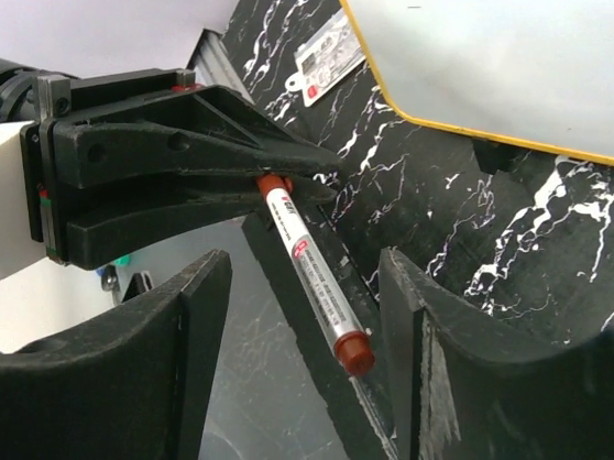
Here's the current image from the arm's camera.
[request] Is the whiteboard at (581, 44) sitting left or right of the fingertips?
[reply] right
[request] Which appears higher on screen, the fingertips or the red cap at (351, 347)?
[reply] the fingertips
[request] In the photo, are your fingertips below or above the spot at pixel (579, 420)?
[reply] above
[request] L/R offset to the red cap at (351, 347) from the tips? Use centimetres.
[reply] right: 1.4cm
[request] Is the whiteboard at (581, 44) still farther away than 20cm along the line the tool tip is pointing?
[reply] nope
